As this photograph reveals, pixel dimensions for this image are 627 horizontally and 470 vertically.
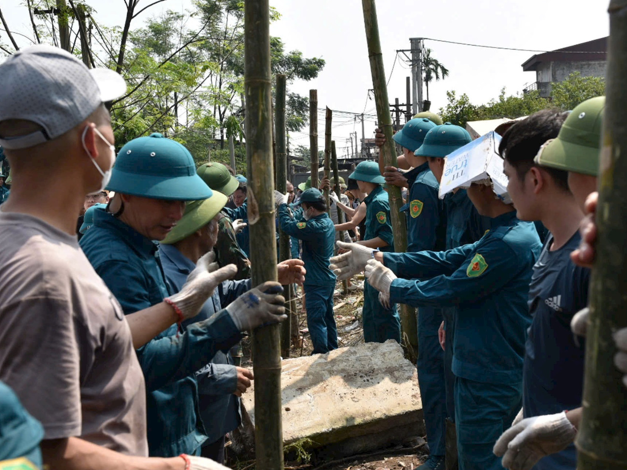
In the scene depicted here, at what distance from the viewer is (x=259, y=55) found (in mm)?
2523

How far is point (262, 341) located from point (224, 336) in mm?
160

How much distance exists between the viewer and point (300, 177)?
5114 centimetres

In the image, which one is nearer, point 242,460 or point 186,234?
point 186,234

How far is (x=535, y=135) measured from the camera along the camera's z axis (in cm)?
280

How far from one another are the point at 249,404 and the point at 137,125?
26.4ft

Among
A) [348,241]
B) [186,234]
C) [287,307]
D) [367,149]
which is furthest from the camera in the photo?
[367,149]

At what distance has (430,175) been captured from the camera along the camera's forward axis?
572 centimetres

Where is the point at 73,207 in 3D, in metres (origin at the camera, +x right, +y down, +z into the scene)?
(-0.68, -0.08, 1.93)

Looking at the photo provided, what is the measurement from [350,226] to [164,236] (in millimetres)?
7420

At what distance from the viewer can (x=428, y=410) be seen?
5.26 m

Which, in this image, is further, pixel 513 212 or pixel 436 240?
pixel 436 240

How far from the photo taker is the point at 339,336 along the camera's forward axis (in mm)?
10862

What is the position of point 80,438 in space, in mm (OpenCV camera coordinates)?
(-620, 542, 1811)

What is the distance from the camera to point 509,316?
3679 mm

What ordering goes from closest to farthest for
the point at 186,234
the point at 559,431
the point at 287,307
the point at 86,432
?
the point at 86,432 → the point at 559,431 → the point at 186,234 → the point at 287,307

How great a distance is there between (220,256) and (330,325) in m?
3.68

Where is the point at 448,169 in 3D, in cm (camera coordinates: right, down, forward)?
(90, -44, 434)

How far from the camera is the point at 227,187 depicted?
592 centimetres

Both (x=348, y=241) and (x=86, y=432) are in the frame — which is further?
(x=348, y=241)

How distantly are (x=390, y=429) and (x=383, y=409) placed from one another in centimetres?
19

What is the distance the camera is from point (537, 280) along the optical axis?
8.50ft

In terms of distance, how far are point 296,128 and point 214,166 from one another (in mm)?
42843
